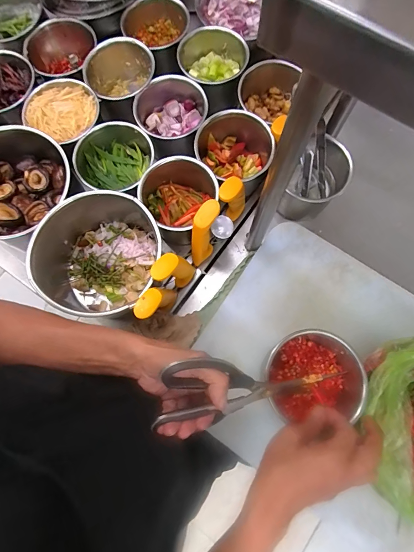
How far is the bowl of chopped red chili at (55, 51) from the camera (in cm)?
58.5
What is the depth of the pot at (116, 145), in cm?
53.1
